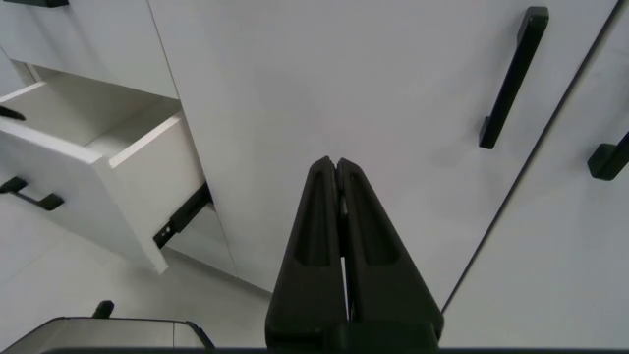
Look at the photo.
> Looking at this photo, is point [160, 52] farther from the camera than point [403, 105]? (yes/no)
Yes
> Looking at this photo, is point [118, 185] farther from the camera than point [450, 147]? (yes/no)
Yes
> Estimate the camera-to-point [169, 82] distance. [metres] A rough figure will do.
About 0.38 meters
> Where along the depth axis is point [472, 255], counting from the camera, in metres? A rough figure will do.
About 0.36 meters
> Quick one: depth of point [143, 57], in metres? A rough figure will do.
About 0.37 meters
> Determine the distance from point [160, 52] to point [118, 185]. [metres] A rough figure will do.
About 0.16 meters
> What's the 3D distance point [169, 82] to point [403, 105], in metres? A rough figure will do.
About 0.28 meters
